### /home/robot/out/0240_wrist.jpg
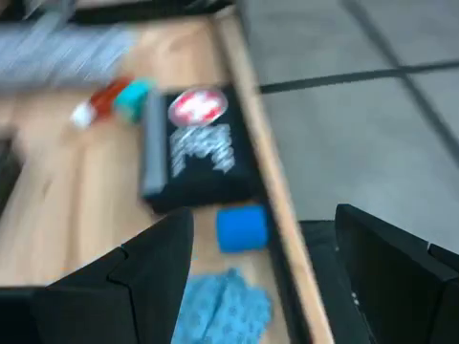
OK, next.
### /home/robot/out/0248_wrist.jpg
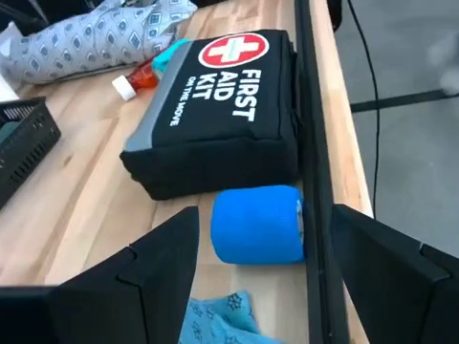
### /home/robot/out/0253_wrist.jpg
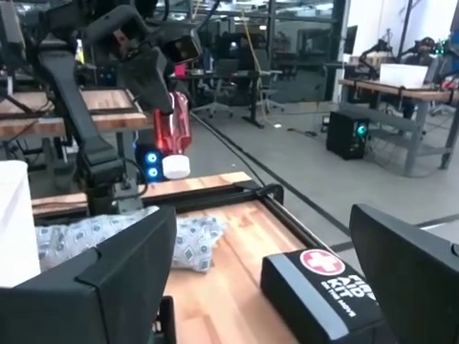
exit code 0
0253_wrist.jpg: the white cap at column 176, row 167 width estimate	3 cm.
